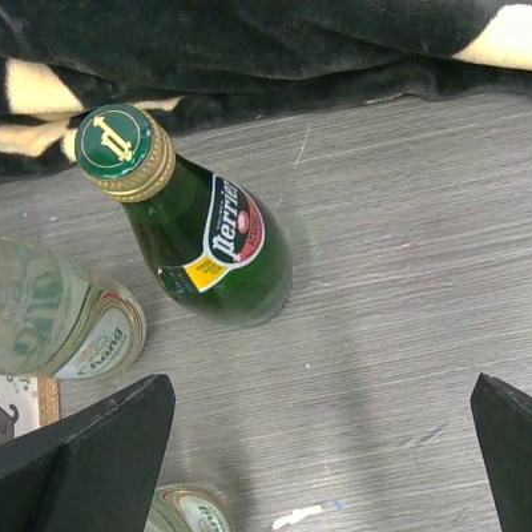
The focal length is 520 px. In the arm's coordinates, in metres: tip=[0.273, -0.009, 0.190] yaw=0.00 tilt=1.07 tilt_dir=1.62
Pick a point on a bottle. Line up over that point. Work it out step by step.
Bottle: pixel (216, 249)
Going straight down, the gripper lands at: (347, 408)
Error right in the image ≈ -0.048 m
Error up in the image ≈ 0.060 m
Image right, in the arm's axes = (cos(yaw), sin(yaw)) = (cos(0.00), sin(0.00)) = (1.000, 0.000)
Image up, in the arm's axes = (-sin(yaw), cos(yaw)) = (0.000, 1.000)
Move = error right × image right + error up × image up = -0.048 × (1.000, 0.000) + 0.060 × (0.000, 1.000) = (-0.048, 0.060) m
New position = tip + move = (0.273, -0.009) + (-0.048, 0.060) = (0.225, 0.051) m
Distance to move = √((-0.048)² + 0.060²) = 0.077 m
Lined up already (within 0.02 m)? 0.077 ≥ 0.02, so no
